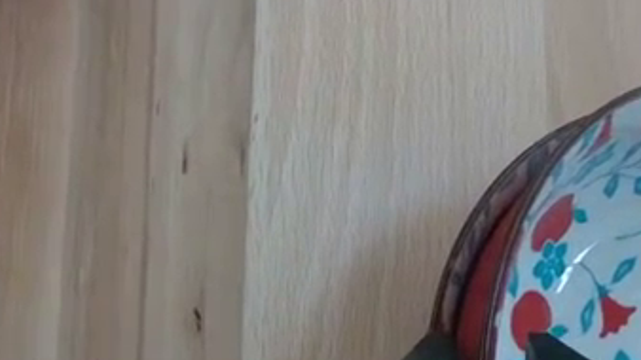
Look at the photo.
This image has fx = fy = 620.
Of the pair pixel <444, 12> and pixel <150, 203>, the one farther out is pixel <444, 12>.
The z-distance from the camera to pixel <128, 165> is 318 millimeters.
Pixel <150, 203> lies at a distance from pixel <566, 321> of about 223 millimeters.
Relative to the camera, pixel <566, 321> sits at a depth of 145 millimeters.
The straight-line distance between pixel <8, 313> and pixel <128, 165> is 84 millimeters.
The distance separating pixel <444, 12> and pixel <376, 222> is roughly 133 millimeters.
